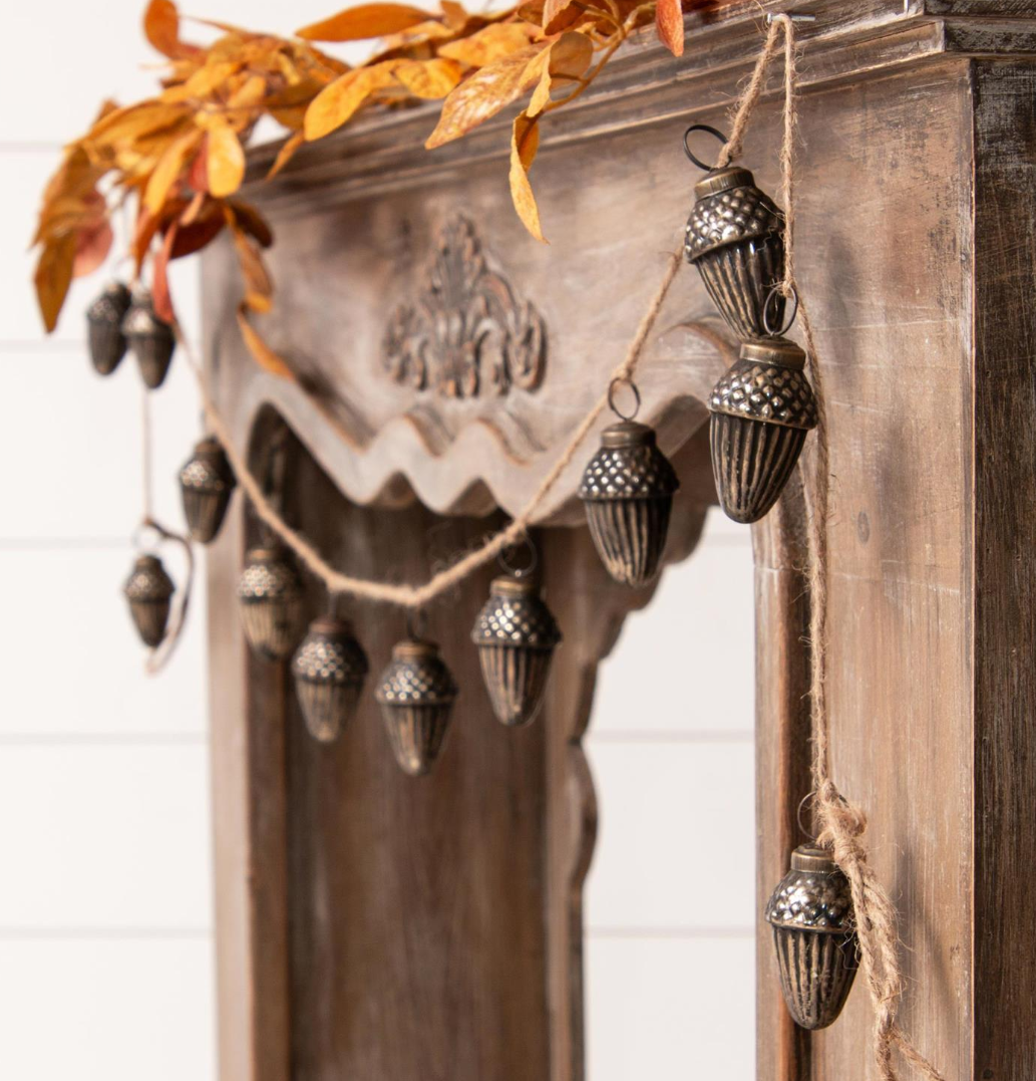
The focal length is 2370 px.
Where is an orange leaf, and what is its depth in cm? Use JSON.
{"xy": [486, 93], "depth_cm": 104.7}
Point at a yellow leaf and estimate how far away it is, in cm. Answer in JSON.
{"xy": [522, 169], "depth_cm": 101.7}
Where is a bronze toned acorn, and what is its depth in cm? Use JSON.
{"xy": [813, 937], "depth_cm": 97.8}
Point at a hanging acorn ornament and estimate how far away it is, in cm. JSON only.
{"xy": [736, 243], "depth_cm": 97.9}
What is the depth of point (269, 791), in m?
1.589
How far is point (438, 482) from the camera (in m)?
1.316
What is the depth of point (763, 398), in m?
0.961
